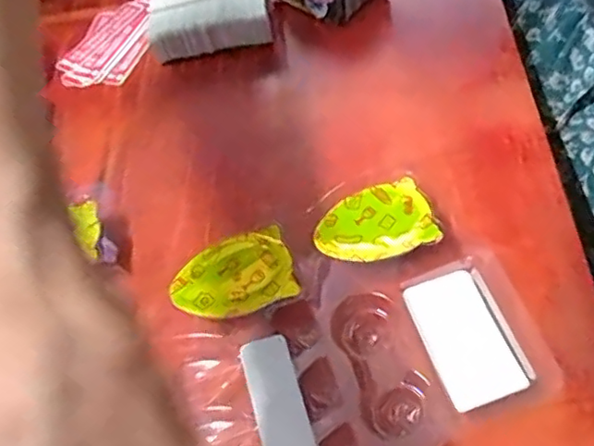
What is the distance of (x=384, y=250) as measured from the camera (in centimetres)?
25.5

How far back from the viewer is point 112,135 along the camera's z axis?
35.5cm

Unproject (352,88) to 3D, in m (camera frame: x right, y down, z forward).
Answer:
(0.031, -0.074, 0.336)

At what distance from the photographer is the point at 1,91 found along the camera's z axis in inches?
5.77

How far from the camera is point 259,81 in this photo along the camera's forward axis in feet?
1.170

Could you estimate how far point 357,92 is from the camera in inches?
13.18

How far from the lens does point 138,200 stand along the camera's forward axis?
0.325 metres

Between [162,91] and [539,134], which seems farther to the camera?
[162,91]

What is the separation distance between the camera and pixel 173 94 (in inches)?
14.50

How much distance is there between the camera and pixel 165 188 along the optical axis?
32.8cm

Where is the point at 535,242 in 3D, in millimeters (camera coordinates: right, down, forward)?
(106, 9, 260)

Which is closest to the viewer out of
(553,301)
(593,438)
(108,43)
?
(593,438)

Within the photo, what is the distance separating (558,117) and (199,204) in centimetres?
22.1

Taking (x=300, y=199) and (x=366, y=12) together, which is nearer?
(x=300, y=199)

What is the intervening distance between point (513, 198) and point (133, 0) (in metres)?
0.285

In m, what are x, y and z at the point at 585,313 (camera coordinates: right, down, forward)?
(0.119, 0.037, 0.238)

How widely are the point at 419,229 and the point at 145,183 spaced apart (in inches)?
6.03

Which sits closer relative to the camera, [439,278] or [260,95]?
[439,278]

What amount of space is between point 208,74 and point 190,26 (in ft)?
0.092

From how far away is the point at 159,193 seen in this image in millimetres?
327

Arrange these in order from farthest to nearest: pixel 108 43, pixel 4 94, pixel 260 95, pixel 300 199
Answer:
pixel 108 43 > pixel 260 95 > pixel 300 199 > pixel 4 94

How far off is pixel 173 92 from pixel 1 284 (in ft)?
0.863

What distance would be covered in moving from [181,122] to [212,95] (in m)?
0.024
